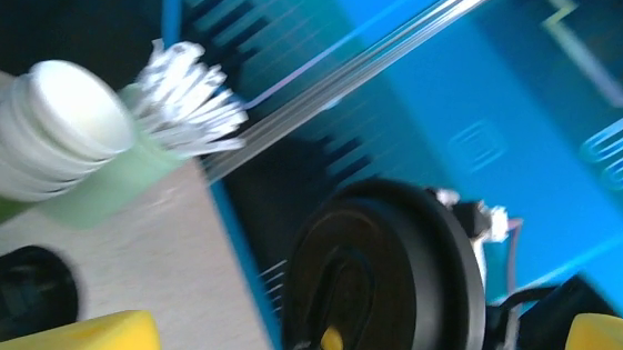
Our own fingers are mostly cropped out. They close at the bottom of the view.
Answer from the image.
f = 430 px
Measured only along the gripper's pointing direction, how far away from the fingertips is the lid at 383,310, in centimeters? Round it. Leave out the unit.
3
